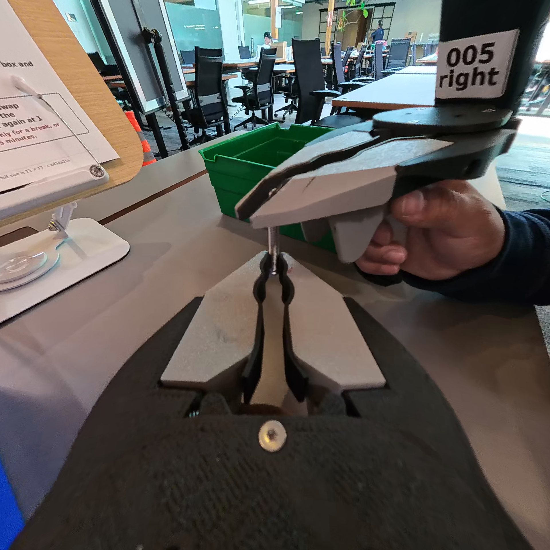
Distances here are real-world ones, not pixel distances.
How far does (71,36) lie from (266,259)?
0.338 metres

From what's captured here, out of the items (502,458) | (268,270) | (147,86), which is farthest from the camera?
(147,86)

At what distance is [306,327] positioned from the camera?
81 millimetres

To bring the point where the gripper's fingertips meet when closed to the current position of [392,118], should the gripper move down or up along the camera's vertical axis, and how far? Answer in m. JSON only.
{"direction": "up", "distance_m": 0.083}

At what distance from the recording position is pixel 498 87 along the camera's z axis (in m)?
0.129

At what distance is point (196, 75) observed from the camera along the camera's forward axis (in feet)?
7.595

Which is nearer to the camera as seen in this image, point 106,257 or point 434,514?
point 434,514

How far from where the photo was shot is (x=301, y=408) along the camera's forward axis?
181 mm

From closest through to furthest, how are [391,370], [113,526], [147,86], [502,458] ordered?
[113,526] < [391,370] < [502,458] < [147,86]

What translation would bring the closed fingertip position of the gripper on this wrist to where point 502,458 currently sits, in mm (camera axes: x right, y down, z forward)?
(155, 139, 4)

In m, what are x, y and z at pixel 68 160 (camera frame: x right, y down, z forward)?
(-0.203, -0.113, 0.227)

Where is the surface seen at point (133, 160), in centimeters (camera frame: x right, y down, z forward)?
(-17.1, -13.8, 27.8)

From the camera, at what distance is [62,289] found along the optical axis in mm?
279

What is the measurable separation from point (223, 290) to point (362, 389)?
6.3 cm

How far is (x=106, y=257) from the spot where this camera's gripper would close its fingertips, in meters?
0.283

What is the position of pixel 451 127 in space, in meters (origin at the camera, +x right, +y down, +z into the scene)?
(0.089, -0.074, 0.116)

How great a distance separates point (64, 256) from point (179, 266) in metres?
0.168

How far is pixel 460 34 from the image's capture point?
0.126 metres

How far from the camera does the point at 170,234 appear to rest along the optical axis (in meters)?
0.360

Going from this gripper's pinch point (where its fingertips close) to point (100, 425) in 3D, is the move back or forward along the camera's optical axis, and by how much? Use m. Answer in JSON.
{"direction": "back", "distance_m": 0.098}

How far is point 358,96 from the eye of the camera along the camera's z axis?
1552 millimetres

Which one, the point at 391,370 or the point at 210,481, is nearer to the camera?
the point at 210,481

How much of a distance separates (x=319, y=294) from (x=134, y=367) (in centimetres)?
6.9

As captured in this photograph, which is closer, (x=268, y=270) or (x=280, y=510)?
(x=280, y=510)

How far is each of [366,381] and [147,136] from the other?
16.618ft

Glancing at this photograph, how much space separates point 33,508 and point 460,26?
0.375 metres

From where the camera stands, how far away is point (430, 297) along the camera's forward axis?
26.1 cm
